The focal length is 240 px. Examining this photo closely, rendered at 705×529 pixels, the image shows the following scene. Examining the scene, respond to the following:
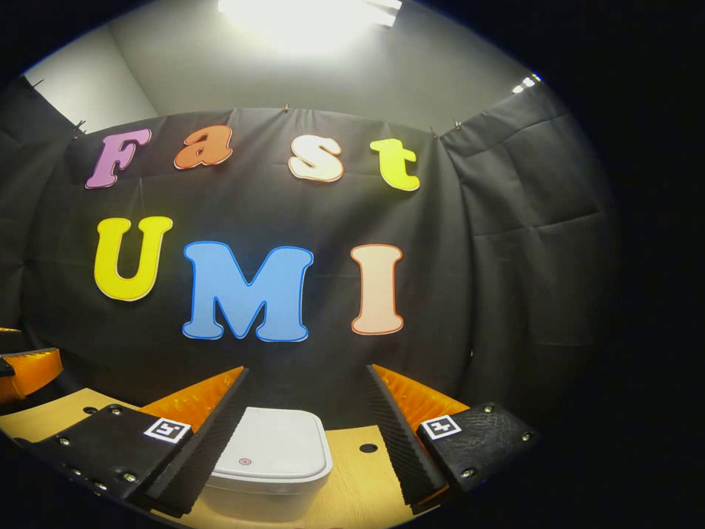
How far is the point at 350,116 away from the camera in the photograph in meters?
0.757

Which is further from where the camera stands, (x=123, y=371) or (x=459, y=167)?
(x=459, y=167)

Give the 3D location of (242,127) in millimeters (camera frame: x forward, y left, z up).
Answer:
(611, 344, 536)

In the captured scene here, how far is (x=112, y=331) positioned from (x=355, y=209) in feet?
2.806

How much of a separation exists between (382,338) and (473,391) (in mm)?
448

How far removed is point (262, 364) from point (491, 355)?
72.9 cm

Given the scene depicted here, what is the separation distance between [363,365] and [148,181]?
929mm

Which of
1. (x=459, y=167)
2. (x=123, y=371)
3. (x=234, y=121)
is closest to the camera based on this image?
(x=123, y=371)

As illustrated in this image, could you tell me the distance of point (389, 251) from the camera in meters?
0.713

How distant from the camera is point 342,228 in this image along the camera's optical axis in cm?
67.1

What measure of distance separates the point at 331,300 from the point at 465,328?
505 mm

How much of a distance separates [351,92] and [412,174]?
0.529 meters

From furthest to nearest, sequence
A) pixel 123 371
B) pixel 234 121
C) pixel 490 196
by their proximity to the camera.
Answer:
1. pixel 490 196
2. pixel 234 121
3. pixel 123 371

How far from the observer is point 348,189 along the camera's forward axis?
69.7cm

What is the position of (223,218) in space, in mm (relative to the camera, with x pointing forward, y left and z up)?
(558, 343, 145)

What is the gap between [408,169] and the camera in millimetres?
796

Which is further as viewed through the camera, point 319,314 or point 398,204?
point 398,204

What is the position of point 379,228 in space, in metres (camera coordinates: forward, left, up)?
(0.716, -0.084, 0.122)

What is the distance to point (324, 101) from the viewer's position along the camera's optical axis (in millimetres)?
738

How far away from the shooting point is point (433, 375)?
715mm

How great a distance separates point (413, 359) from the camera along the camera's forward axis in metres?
0.697

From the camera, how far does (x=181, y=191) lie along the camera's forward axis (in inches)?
20.60

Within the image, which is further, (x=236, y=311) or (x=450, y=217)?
(x=450, y=217)
